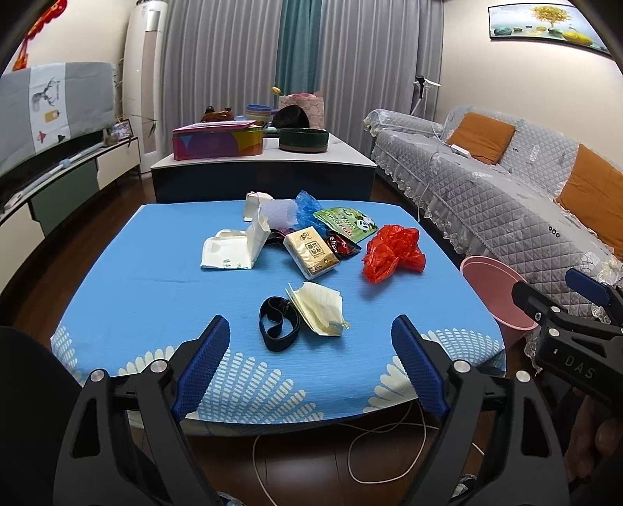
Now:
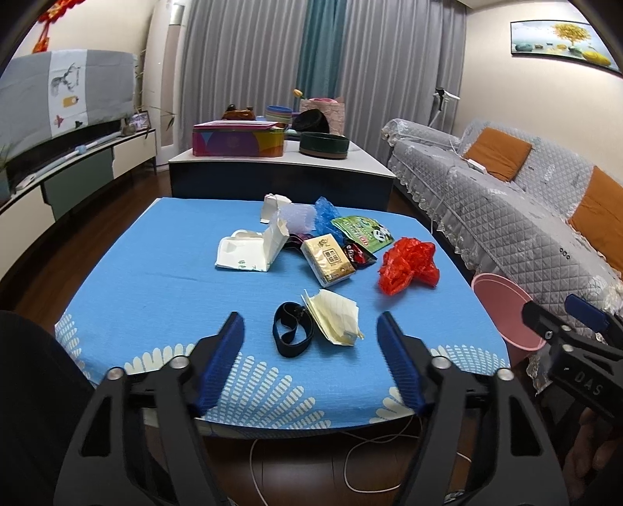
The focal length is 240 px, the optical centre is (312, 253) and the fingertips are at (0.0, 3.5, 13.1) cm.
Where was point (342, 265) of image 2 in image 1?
[326, 257]
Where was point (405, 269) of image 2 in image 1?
[389, 256]
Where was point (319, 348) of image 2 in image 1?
[306, 340]
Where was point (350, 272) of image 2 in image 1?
[334, 263]
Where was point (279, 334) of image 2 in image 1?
[266, 329]
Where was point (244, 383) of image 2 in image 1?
[234, 380]
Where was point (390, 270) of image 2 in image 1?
[373, 258]
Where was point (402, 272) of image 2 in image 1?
[386, 259]
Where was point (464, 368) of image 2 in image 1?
[457, 353]
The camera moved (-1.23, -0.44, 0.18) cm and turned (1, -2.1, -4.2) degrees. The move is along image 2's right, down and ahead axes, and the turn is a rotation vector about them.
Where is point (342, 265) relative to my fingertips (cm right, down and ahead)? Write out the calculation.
Same point in image 1: (326, 257)
Lens distortion: small
Corrected for the turn = (326, 257) rotated by (-1, 2.1, 4.2) degrees = (334, 263)
Shift in x = 334 − 342 = -8 px, too small to triangulate
Depth by eye ≈ 35.1 cm
Right of the camera = (x − centre x) × depth ÷ focal length = (342 − 312) × 35.1 ÷ 240 = 4.4 cm
Down from the camera = (y − centre y) × depth ÷ focal length = (265 − 253) × 35.1 ÷ 240 = 1.8 cm
From the fingertips = (right, down, depth) − fingertips = (4.4, 1.8, 35.1) − (0.0, 3.5, 13.1) = (4.4, -1.7, 22.0) cm
Between the fingers? no
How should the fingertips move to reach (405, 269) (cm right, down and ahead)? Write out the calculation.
Same point in image 1: (389, 256)
Lens distortion: small
Corrected for the turn = (389, 256) rotated by (-1, 2.1, 4.2) degrees = (398, 266)
Shift in x = 398 − 405 = -7 px, too small to triangulate
Depth by eye ≈ 34.0 cm
Right of the camera ≈ 14.0 cm
Down from the camera ≈ 2.5 cm
From the fingertips = (right, down, depth) − fingertips = (14.0, 2.5, 34.0) − (0.0, 3.5, 13.1) = (14.0, -1.0, 20.9) cm
Between the fingers? no
